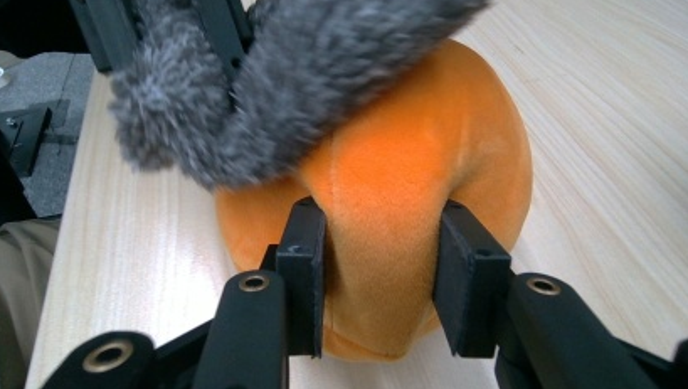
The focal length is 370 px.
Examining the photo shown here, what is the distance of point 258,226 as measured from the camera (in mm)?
104

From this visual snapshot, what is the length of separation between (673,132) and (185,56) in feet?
1.043

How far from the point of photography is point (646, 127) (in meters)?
0.261

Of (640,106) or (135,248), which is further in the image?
(640,106)

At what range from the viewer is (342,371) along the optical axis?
0.503 ft

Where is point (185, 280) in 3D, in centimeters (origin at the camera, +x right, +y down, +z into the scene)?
(-7.6, 4.1, 17.5)

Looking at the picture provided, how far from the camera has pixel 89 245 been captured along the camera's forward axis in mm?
184

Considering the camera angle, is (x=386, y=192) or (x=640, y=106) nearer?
(x=386, y=192)

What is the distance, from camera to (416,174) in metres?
0.079

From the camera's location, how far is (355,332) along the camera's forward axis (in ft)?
0.296

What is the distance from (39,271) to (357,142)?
28.7cm

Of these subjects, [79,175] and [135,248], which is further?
[79,175]

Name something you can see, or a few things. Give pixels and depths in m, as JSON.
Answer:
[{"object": "orange plush ball", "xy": [404, 197], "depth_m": 0.078}]

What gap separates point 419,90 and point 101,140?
0.736 ft

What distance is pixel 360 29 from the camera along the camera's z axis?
0.071 metres

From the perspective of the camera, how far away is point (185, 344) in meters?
0.061

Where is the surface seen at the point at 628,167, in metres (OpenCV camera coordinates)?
(0.183, -0.017, 0.235)

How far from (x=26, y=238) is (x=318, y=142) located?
0.305 metres
